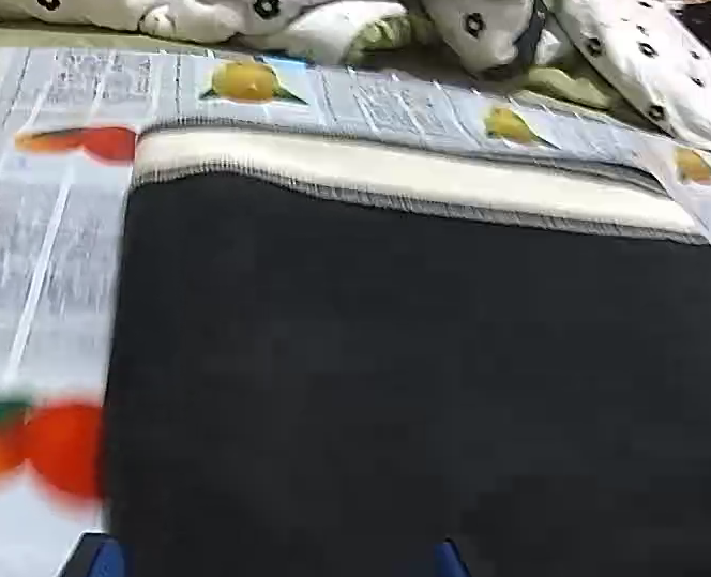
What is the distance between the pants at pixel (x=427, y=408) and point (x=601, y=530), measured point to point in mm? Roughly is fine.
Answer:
74
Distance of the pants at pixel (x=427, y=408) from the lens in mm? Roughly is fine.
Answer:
225
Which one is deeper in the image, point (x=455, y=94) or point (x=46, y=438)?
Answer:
point (x=455, y=94)
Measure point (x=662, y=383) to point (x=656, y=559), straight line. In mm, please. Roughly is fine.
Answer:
91
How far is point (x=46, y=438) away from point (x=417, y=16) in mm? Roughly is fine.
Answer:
590
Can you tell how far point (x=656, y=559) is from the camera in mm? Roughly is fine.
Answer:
196
